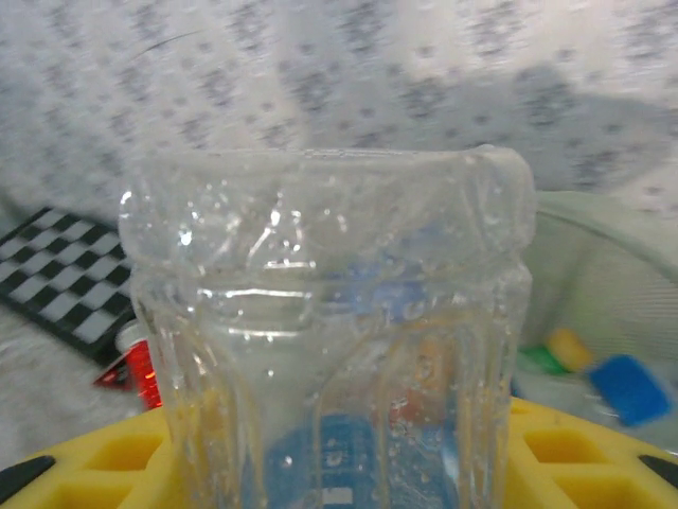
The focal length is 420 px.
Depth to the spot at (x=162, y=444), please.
6.7 centimetres
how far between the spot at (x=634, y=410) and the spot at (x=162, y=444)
21.1 centimetres
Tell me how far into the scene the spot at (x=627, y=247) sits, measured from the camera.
27.6 centimetres
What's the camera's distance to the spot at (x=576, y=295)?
32.3 centimetres
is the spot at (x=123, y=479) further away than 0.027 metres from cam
yep
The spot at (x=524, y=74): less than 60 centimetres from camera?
yep
